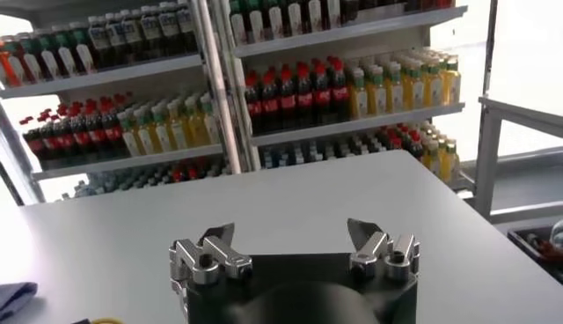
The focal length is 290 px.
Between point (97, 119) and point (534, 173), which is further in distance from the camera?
point (534, 173)

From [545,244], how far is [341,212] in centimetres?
101.8

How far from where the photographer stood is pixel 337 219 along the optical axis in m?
0.473

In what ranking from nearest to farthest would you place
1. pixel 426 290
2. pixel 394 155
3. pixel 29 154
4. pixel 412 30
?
pixel 426 290
pixel 394 155
pixel 412 30
pixel 29 154

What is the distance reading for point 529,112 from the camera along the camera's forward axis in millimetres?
775

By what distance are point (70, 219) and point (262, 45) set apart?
835 millimetres

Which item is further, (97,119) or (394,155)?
(97,119)

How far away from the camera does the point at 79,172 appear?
1.248m

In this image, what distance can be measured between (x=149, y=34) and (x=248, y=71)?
455 mm

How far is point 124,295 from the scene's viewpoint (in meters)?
0.383

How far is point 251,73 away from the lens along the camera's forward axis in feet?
4.259

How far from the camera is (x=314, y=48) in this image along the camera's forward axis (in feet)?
4.541

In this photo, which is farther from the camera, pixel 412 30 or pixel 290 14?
pixel 412 30

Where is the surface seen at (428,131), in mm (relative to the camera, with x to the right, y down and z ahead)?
(665, -146, 1322)

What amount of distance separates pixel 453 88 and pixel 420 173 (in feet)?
2.535

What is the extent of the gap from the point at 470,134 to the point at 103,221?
69.62 inches

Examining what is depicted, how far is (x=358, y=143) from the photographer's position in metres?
1.337

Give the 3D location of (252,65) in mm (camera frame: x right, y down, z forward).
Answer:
(-155, -477, 1407)

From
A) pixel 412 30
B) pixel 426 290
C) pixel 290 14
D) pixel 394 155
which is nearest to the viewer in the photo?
pixel 426 290

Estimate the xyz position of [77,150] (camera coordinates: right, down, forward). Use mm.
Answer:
(-900, -57, 1244)

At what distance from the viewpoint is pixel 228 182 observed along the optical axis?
0.673 meters

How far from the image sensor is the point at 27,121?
4.016ft

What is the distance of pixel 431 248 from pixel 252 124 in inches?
36.37
